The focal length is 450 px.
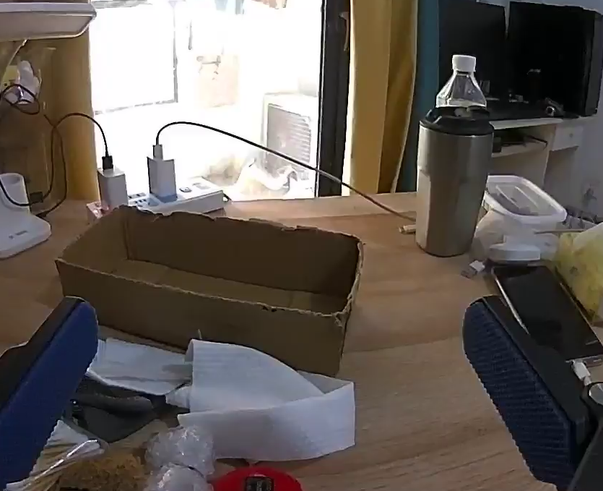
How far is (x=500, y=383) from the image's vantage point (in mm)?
90

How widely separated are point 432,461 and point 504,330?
0.23 meters

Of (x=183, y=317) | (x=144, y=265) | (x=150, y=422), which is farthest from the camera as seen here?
(x=144, y=265)

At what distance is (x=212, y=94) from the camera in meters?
1.91

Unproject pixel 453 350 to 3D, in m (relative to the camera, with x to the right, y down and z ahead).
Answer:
(0.134, 0.096, 0.374)

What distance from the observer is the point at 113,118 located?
194.2 centimetres

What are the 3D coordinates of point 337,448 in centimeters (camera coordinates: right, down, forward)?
(2.3, 12.4, 25.1)

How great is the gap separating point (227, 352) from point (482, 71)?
174.8 cm

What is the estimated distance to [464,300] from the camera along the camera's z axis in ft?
1.45

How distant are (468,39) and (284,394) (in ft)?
5.54

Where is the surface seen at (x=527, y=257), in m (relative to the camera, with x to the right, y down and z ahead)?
(0.258, 0.023, 0.466)

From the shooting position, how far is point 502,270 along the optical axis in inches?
18.39

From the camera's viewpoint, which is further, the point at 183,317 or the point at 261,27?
the point at 261,27

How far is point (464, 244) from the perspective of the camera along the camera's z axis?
1.698 ft

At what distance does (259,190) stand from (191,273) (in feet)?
6.10

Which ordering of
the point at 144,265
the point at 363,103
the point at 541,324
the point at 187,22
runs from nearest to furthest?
the point at 541,324 → the point at 144,265 → the point at 363,103 → the point at 187,22

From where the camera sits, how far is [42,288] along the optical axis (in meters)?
0.42

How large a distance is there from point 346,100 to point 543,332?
3.875 ft

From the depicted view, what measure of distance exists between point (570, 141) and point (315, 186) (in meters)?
1.13

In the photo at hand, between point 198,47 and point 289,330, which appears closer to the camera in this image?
point 289,330

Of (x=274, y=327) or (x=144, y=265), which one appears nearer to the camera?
(x=274, y=327)

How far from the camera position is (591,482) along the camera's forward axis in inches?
2.01

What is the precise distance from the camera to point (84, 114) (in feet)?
2.15
